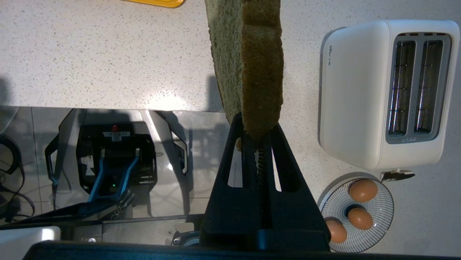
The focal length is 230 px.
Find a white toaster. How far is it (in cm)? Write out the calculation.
Pixel: (360, 94)
Edges: (387, 170), (391, 20)
Span in the image = sqrt((391 - 387)^2 + (170 - 20)^2) = 150 px
Actual span: about 20.5 cm
Depth = focal length * actual span / span in the image = 230 * 20.5 / 150 = 31.4 cm
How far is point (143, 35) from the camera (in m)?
0.39
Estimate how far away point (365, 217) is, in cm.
48.3
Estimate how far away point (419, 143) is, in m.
0.33
